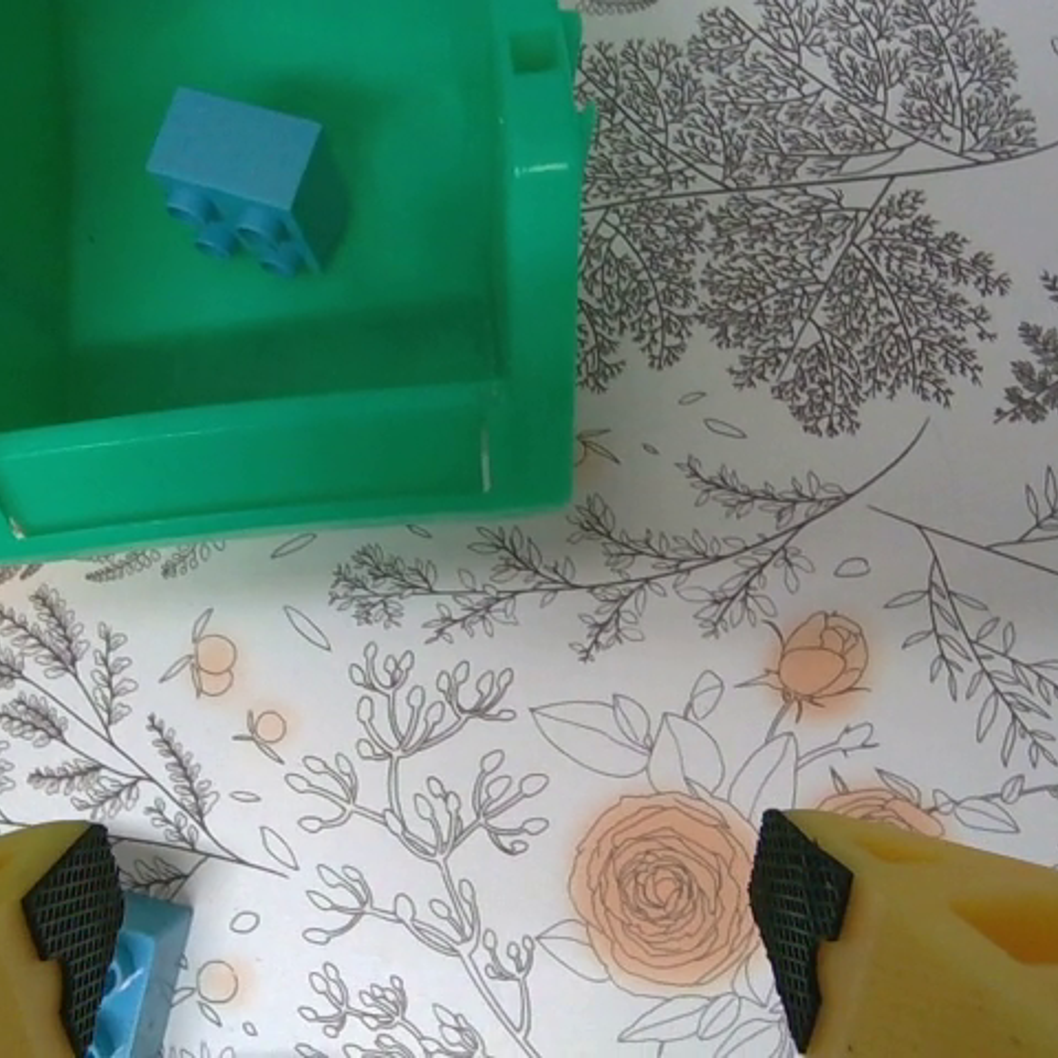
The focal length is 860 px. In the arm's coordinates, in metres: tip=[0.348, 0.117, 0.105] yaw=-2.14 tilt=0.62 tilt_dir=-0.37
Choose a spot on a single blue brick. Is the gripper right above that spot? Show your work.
Single blue brick: at (239, 173)
Where the gripper would land: (489, 767)
Error right in the picture ≈ -0.043 m
Error up in the picture ≈ 0.116 m
Picture right, in the arm's axes = (cos(yaw), sin(yaw)) = (cos(-2.14), sin(-2.14)) = (-0.539, -0.842)
Picture up, in the arm's axes = (-sin(yaw), cos(yaw)) = (0.842, -0.539)
Move = error right × picture right + error up × picture up = -0.043 × (-0.539, -0.842) + 0.116 × (0.842, -0.539) = (0.121, -0.026) m
Target = tip + move = (0.348, 0.117) + (0.121, -0.026) = (0.469, 0.091) m
Distance to move = √(0.121² + (-0.026)²) = 0.124 m
Lined up (within 0.02 m)? 0.124 ≥ 0.02, so no
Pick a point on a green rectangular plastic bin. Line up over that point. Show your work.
Green rectangular plastic bin: at (265, 477)
Where the gripper would land: (489, 767)
Error right in the picture ≈ -0.037 m
Error up in the picture ≈ 0.055 m
Picture right, in the arm's axes = (cos(yaw), sin(yaw)) = (cos(-2.14), sin(-2.14)) = (-0.539, -0.842)
Picture up, in the arm's axes = (-sin(yaw), cos(yaw)) = (0.842, -0.539)
Move = error right × picture right + error up × picture up = -0.037 × (-0.539, -0.842) + 0.055 × (0.842, -0.539) = (0.066, 0.002) m
Target = tip + move = (0.348, 0.117) + (0.066, 0.002) = (0.414, 0.119) m
Distance to move = √(0.066² + 0.002²) = 0.066 m
Lined up before the move (within 0.02 m)? 0.066 ≥ 0.02, so no
